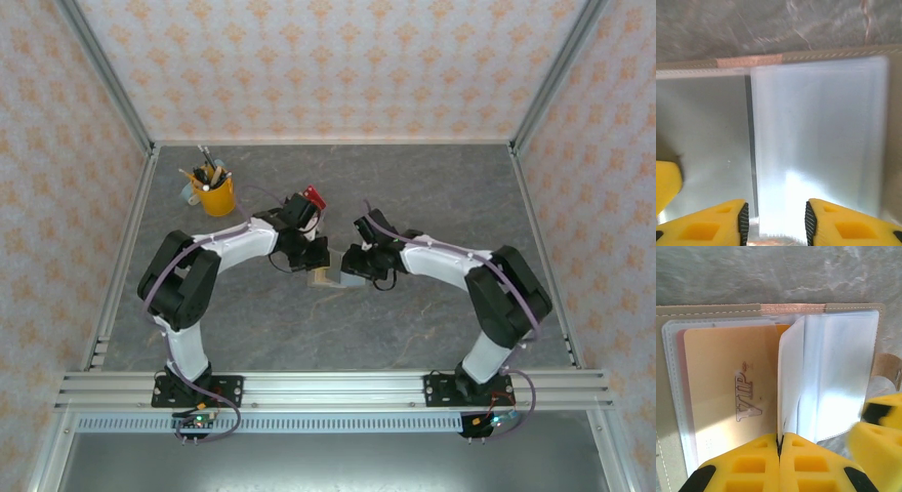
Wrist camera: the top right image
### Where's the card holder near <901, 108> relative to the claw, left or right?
right

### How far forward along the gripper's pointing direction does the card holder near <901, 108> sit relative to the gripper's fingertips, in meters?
approximately 0.015 m

